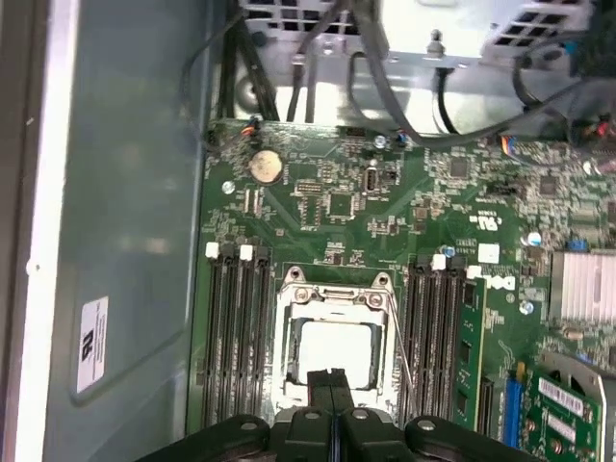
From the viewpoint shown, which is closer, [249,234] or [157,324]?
[157,324]

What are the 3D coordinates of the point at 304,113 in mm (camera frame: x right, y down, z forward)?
(-1, -83, 259)

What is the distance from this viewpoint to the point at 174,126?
19.5cm

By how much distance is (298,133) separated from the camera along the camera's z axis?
0.245 metres

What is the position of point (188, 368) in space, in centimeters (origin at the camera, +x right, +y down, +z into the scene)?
(-7.6, 8.6, 24.4)

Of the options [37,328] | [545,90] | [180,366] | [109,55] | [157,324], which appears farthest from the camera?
[545,90]

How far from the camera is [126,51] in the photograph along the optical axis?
139mm

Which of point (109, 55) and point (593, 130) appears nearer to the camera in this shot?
point (109, 55)

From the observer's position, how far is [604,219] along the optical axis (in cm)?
24.2

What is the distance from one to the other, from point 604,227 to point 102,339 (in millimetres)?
288

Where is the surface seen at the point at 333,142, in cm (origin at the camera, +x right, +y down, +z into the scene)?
(1.8, -5.9, 24.4)

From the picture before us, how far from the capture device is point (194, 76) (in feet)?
0.722

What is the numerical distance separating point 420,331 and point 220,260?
0.431 feet

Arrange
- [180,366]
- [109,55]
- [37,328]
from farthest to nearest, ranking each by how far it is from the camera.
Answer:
[180,366] → [109,55] → [37,328]

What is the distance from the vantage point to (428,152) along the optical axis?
244mm

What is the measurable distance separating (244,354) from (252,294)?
0.126 ft

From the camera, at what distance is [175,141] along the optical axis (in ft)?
0.652

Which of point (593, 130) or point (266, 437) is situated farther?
point (593, 130)

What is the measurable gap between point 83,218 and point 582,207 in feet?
0.907

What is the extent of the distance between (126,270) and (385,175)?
0.160 meters

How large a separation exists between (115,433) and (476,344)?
0.185 meters

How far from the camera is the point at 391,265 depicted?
0.795 feet

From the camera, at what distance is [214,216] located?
0.244 m
